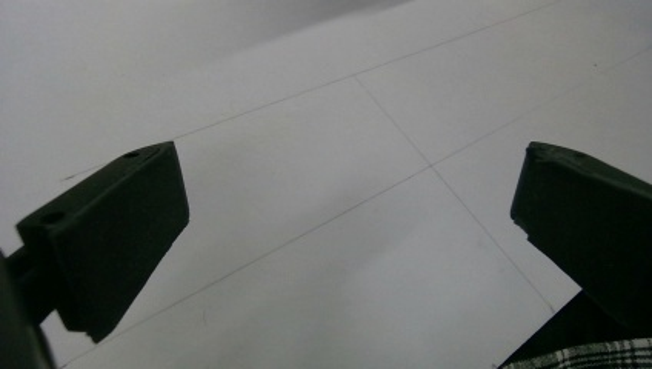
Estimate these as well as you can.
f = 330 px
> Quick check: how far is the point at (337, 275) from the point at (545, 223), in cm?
Roughly 11.5cm.
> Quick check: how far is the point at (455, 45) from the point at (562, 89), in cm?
Roughly 9.6cm.
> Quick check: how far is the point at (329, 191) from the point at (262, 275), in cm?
Roughly 6.3cm.
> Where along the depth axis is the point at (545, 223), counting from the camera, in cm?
8.0cm from the camera.
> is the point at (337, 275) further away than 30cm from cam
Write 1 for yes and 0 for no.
0
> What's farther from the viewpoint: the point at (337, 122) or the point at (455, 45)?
The point at (455, 45) is further.
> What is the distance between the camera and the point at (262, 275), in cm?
About 17.2cm from the camera.
